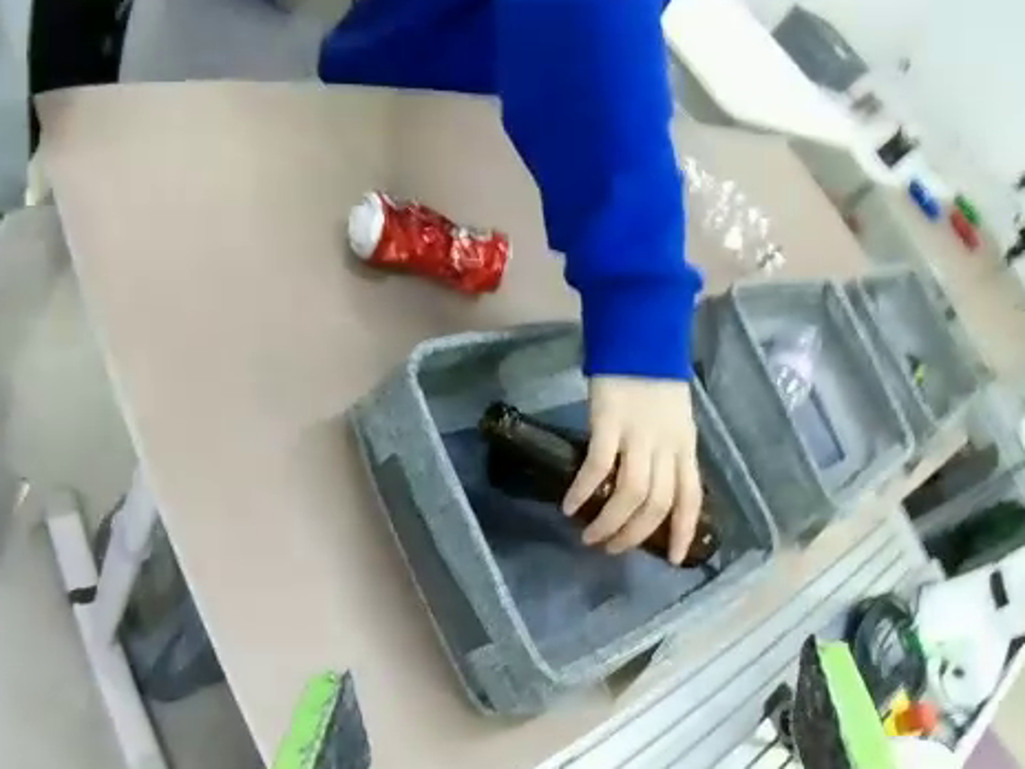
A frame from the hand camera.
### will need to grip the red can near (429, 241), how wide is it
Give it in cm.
The width of the red can near (429, 241) is 5.4 centimetres.

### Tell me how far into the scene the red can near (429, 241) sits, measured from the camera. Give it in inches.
From where the picture was taken, the red can near (429, 241) is about 23.7 inches away.

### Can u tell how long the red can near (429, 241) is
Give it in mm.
At its longest, the red can near (429, 241) measures roughly 132 millimetres.

